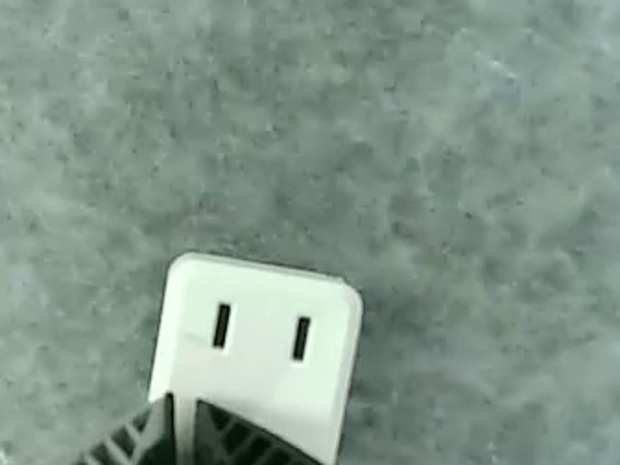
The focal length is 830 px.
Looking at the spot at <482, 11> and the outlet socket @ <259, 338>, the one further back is the spot at <482, 11>.
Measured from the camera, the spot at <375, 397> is 14 cm away.
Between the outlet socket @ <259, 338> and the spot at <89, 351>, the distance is 3 cm.
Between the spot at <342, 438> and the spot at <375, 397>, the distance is 1 cm.
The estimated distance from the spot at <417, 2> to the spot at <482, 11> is 1 cm.
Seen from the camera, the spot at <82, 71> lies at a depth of 14 cm.
